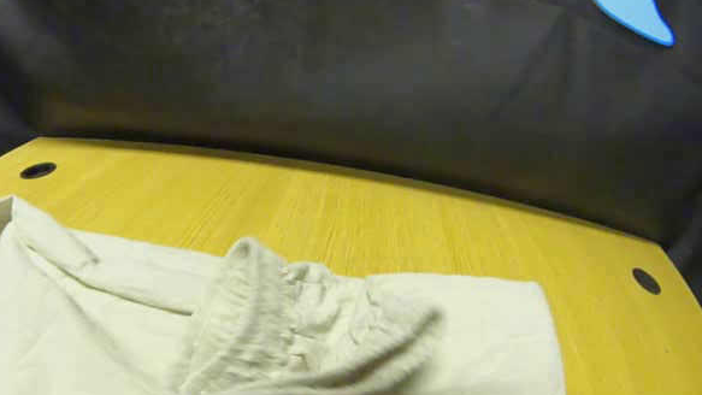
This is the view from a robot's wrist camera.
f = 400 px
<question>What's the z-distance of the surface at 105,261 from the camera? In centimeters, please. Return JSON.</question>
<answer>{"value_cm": 27.0}</answer>
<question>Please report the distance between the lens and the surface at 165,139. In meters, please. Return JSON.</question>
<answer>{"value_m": 0.518}</answer>
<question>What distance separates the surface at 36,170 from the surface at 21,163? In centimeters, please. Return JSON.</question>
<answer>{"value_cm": 7.1}</answer>
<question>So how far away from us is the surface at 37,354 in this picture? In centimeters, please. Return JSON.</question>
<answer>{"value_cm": 16.8}</answer>
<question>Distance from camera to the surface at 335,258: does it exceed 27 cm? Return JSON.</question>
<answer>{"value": true}</answer>
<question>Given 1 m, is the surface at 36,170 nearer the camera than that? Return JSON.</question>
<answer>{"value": true}</answer>
